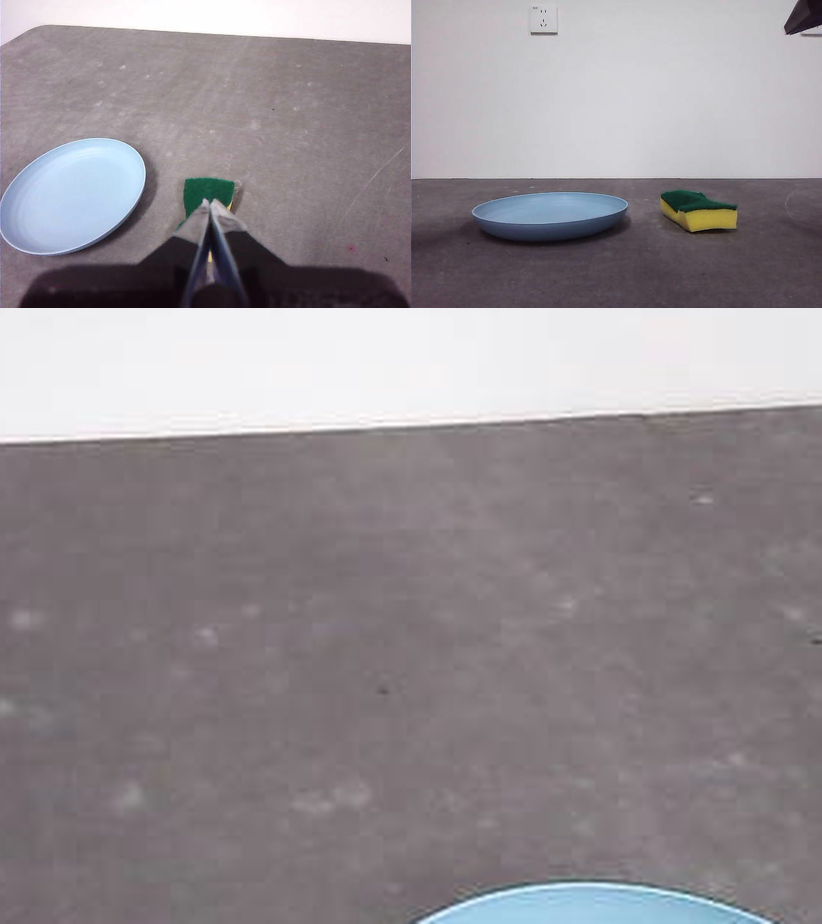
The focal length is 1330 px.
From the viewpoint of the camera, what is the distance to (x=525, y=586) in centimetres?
69.1

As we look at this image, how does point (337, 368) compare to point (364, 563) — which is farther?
point (337, 368)

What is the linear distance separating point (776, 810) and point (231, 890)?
22.7 cm

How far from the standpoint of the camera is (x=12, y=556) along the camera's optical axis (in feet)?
2.200

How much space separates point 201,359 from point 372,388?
0.107 metres

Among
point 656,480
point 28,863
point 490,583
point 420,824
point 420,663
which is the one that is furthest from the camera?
point 656,480

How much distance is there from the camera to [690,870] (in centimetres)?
50.6

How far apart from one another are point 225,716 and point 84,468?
0.259 metres

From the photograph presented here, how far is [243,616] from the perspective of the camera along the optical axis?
25.25 inches

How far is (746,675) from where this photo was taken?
2.081 ft

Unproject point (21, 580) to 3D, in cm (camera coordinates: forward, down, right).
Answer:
(65.1, -1.6, -18.6)

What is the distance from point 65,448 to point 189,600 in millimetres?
191

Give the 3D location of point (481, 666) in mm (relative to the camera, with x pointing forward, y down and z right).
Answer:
(621, 23, 33)

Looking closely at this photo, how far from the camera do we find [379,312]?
2.681 ft

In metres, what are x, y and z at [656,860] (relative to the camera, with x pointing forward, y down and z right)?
(0.508, 0.094, 0.094)

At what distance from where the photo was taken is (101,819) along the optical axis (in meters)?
0.499

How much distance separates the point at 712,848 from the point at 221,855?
19.1cm

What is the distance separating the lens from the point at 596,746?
22.56 inches

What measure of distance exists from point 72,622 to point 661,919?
1.030ft

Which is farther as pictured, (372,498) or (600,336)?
(600,336)

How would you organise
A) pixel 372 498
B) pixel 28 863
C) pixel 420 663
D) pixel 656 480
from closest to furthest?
pixel 28 863, pixel 420 663, pixel 372 498, pixel 656 480

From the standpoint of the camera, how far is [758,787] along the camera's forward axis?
0.557 metres

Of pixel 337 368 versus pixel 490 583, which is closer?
pixel 490 583
